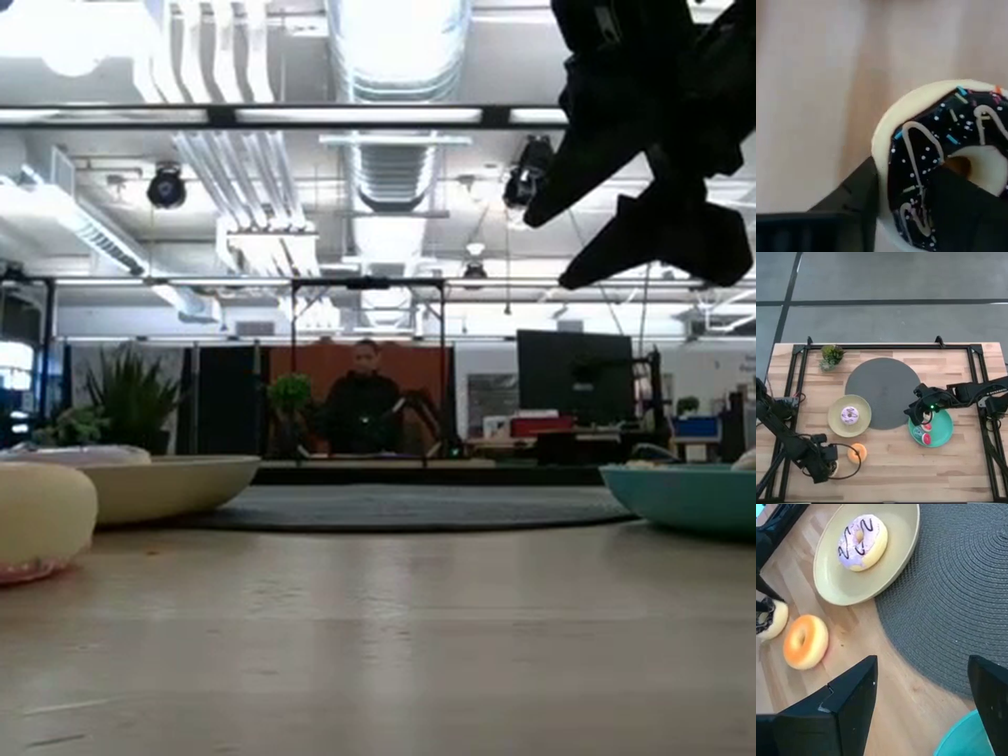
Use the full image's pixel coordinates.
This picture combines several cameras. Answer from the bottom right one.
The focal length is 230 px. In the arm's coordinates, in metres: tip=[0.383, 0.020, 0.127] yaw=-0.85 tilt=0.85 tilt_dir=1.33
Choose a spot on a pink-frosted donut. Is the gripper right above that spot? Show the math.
Pink-frosted donut: pixel (863, 540)
Spot straight below the gripper: (992, 683)
Gap right in the picture ≈ -0.141 m
Gap up in the picture ≈ 0.194 m
Picture right, in the arm's axes = (cos(yaw), sin(yaw)) = (cos(-0.85), sin(-0.85)) = (0.660, -0.751)
Picture up, in the arm's axes = (-sin(yaw), cos(yaw)) = (0.751, 0.660)
Move = gap right × picture right + gap up × picture up = -0.141 × (0.660, -0.751) + 0.194 × (0.751, 0.660) = (0.053, 0.234) m
Goal = tip + move = (0.383, 0.020) + (0.053, 0.234) = (0.436, 0.254) m
Distance to move = √(0.053² + 0.234²) = 0.240 m
Lined up (within 0.02 m)? 0.240 ≥ 0.02, so no
